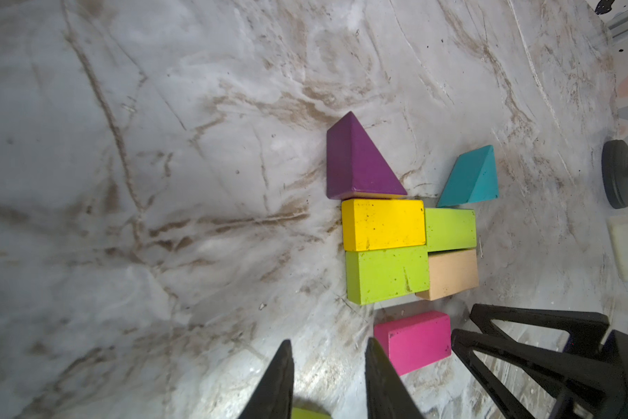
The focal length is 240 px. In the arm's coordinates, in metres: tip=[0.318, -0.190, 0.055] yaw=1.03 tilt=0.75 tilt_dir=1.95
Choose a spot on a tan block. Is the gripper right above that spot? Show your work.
Tan block: at (453, 273)
Where the gripper would land: (291, 320)
Gap right in the image ≈ 0.123 m
Gap up in the image ≈ 0.019 m
Image right, in the arm's axes = (cos(yaw), sin(yaw)) = (cos(1.03), sin(1.03)) = (0.515, 0.857)
Image up, in the arm's axes = (-sin(yaw), cos(yaw)) = (-0.857, 0.515)
Move = gap right × image right + gap up × image up = 0.123 × (0.515, 0.857) + 0.019 × (-0.857, 0.515) = (0.047, 0.115) m
Goal = tip + move = (0.318, -0.190) + (0.047, 0.115) = (0.365, -0.075) m
Distance to move = √(0.047² + 0.115²) = 0.124 m
Lined up (within 0.02 m)? 0.124 ≥ 0.02, so no
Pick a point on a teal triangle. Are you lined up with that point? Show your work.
Teal triangle: at (468, 177)
Where the gripper would land: (291, 320)
Gap right in the image ≈ 0.137 m
Gap up in the image ≈ 0.088 m
Image right, in the arm's axes = (cos(yaw), sin(yaw)) = (cos(1.03), sin(1.03)) = (0.515, 0.857)
Image up, in the arm's axes = (-sin(yaw), cos(yaw)) = (-0.857, 0.515)
Move = gap right × image right + gap up × image up = 0.137 × (0.515, 0.857) + 0.088 × (-0.857, 0.515) = (-0.005, 0.163) m
Goal = tip + move = (0.318, -0.190) + (-0.005, 0.163) = (0.313, -0.027) m
Distance to move = √((-0.005)² + 0.163²) = 0.163 m
Lined up (within 0.02 m)? 0.163 ≥ 0.02, so no
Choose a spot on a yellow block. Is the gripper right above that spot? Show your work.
Yellow block: at (382, 225)
Where the gripper would land: (291, 320)
Gap right in the image ≈ 0.053 m
Gap up in the image ≈ 0.051 m
Image right, in the arm's axes = (cos(yaw), sin(yaw)) = (cos(1.03), sin(1.03)) = (0.515, 0.857)
Image up, in the arm's axes = (-sin(yaw), cos(yaw)) = (-0.857, 0.515)
Move = gap right × image right + gap up × image up = 0.053 × (0.515, 0.857) + 0.051 × (-0.857, 0.515) = (-0.016, 0.072) m
Goal = tip + move = (0.318, -0.190) + (-0.016, 0.072) = (0.302, -0.118) m
Distance to move = √((-0.016)² + 0.072²) = 0.074 m
Lined up (within 0.02 m)? 0.074 ≥ 0.02, so no
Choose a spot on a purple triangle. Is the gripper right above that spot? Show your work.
Purple triangle: at (355, 160)
Where the gripper would land: (291, 320)
Gap right in the image ≈ 0.023 m
Gap up in the image ≈ 0.082 m
Image right, in the arm's axes = (cos(yaw), sin(yaw)) = (cos(1.03), sin(1.03)) = (0.515, 0.857)
Image up, in the arm's axes = (-sin(yaw), cos(yaw)) = (-0.857, 0.515)
Move = gap right × image right + gap up × image up = 0.023 × (0.515, 0.857) + 0.082 × (-0.857, 0.515) = (-0.058, 0.062) m
Goal = tip + move = (0.318, -0.190) + (-0.058, 0.062) = (0.260, -0.128) m
Distance to move = √((-0.058)² + 0.062²) = 0.085 m
Lined up (within 0.02 m)? 0.085 ≥ 0.02, so no
